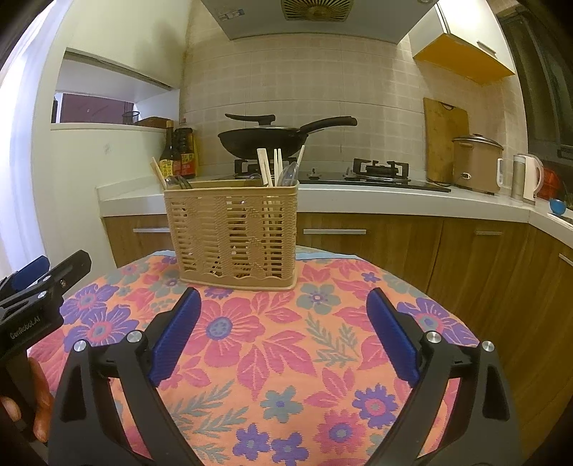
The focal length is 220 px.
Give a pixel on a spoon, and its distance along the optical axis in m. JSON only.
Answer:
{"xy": [288, 174], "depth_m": 0.304}

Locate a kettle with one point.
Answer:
[528, 176]

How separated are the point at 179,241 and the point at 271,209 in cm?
14.7

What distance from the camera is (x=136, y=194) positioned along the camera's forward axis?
0.549 meters

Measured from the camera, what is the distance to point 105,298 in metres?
0.251

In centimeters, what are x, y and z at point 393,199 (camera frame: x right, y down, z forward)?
(24.0, -7.5, 44.5)

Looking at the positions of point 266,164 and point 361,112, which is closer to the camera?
point 266,164

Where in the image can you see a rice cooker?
[476, 161]

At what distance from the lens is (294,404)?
0.144m

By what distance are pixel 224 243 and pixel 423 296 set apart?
0.293m

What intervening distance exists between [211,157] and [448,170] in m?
1.238

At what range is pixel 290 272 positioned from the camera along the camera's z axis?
30.0cm

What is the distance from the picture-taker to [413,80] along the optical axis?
79.7 cm

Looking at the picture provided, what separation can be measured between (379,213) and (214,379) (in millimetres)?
442

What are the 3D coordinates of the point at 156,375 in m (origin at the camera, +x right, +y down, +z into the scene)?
(-0.047, 0.052, 0.057)

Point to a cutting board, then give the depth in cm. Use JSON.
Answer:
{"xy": [446, 140], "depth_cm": 84.8}

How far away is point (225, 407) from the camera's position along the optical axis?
138 mm

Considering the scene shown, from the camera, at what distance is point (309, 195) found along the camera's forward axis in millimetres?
458

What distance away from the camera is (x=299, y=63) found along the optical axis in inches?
32.99

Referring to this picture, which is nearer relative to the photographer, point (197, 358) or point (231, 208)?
point (197, 358)

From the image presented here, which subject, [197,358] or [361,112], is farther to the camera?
[361,112]
